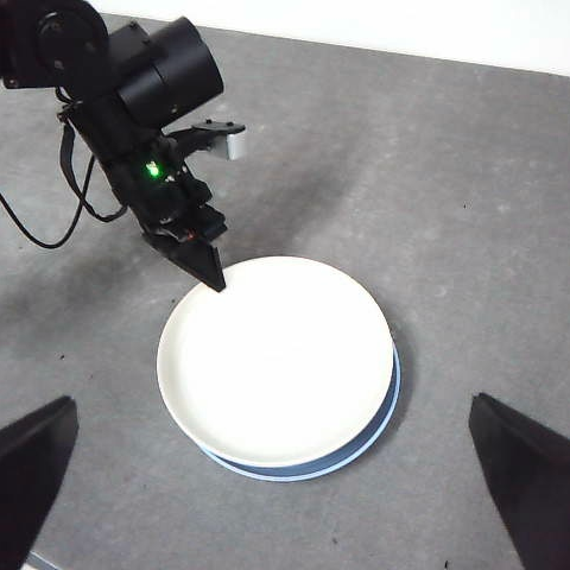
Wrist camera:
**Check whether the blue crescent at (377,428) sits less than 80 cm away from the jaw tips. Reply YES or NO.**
YES.

